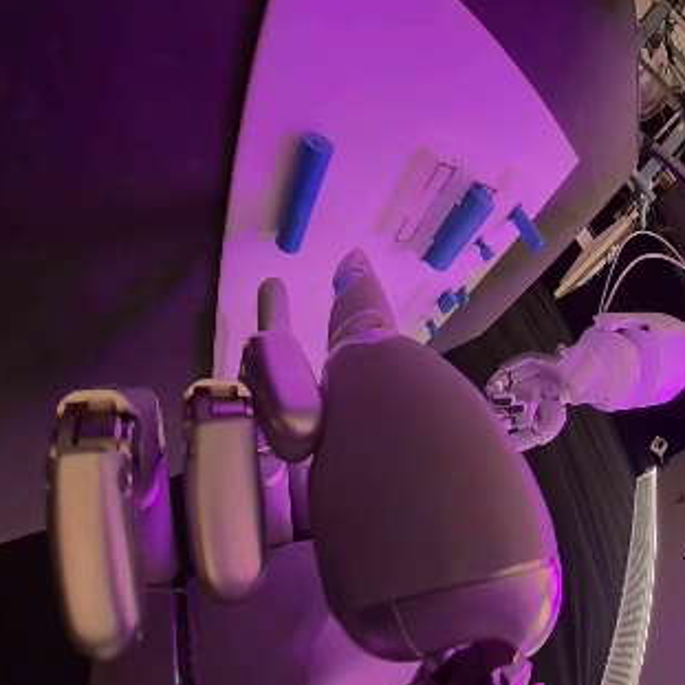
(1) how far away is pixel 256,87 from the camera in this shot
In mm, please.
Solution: 94 mm
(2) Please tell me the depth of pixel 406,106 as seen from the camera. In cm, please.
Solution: 13.3 cm
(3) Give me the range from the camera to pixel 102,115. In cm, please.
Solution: 7.0 cm
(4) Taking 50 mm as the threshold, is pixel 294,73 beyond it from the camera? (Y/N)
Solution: Y
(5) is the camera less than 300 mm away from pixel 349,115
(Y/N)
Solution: Y
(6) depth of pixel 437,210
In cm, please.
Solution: 19.3 cm
